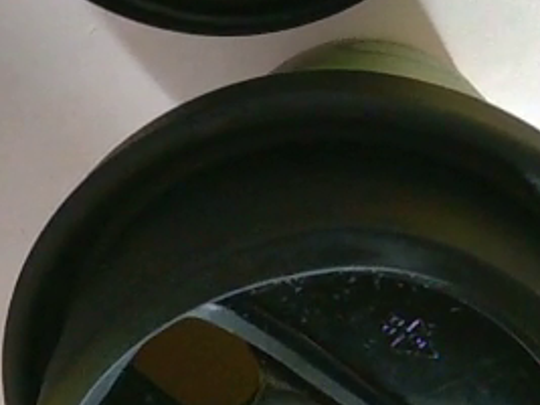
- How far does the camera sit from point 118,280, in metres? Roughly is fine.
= 0.09
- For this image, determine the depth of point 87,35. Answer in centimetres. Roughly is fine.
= 20
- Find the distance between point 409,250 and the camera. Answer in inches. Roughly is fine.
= 3
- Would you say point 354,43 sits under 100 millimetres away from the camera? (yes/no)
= no
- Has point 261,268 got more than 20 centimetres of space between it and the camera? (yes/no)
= no
